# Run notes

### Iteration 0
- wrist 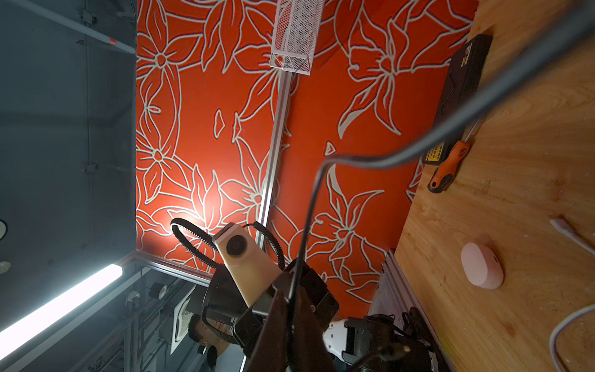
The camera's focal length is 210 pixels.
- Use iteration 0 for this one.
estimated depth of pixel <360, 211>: 0.66 m
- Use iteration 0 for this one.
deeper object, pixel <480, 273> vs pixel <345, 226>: pixel <345, 226>

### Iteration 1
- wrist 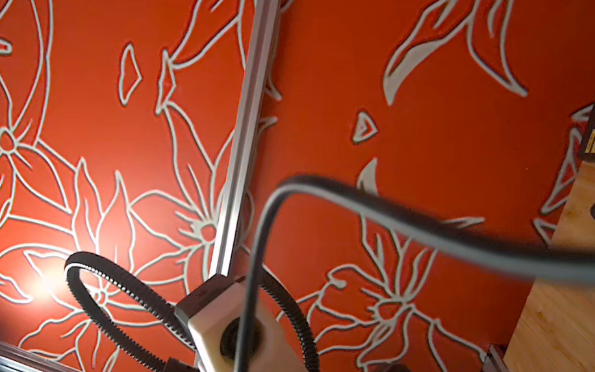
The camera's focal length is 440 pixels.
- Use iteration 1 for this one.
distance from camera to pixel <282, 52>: 0.64 m
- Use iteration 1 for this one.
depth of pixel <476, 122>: 0.63 m
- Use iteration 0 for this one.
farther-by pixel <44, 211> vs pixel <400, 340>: 1.68 m
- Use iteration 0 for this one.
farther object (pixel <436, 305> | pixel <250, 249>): pixel <436, 305>
